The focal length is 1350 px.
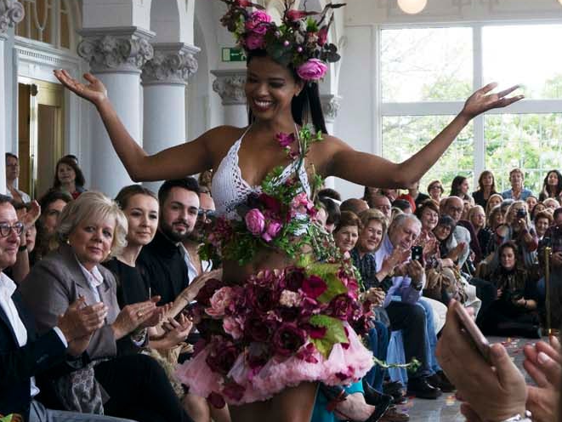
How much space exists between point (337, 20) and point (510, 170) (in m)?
3.71

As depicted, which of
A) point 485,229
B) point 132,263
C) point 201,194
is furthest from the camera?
point 485,229

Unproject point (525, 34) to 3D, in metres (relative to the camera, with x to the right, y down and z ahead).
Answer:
(3.86, -2.80, 21.70)

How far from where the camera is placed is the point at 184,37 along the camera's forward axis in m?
13.7

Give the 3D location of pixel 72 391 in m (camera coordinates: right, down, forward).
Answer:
(-0.80, 0.70, 5.21)

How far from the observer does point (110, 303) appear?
18.9 feet

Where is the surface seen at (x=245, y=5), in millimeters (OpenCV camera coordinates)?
(-130, -754, 4939)

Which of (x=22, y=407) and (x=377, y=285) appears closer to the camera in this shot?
(x=22, y=407)

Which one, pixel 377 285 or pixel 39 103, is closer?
pixel 377 285

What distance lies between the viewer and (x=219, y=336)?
4.62 metres

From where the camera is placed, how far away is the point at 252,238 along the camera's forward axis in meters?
4.60

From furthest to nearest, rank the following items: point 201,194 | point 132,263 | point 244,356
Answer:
1. point 201,194
2. point 132,263
3. point 244,356

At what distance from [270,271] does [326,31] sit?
835mm

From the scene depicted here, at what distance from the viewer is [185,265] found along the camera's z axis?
6882mm

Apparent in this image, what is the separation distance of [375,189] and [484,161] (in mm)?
10486

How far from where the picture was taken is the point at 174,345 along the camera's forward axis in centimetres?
607

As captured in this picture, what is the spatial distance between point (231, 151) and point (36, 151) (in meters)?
11.0

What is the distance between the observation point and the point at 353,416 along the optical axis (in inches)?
282

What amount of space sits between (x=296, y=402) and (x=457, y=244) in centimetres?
827

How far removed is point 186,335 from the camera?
6.06 meters

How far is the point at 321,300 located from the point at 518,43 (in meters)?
17.8

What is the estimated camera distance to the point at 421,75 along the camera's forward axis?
2188cm

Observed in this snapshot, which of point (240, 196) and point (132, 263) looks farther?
point (132, 263)
